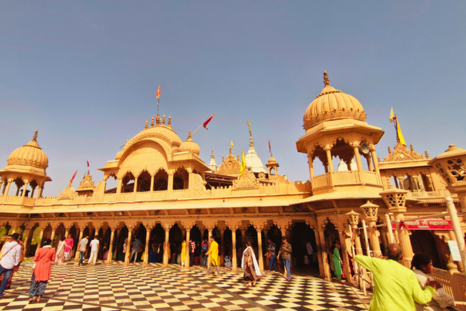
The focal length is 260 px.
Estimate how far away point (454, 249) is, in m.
4.93
